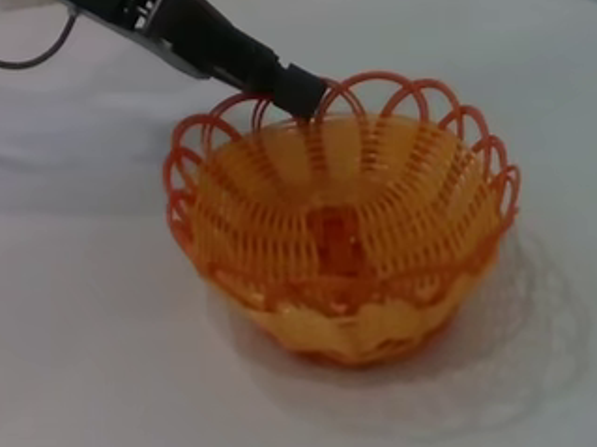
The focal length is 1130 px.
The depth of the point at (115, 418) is 14 in.
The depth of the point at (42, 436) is 14 in.
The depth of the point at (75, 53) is 27 in.
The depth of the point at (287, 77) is 18 in.
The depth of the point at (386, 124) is 18 in.
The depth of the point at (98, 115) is 23 in.
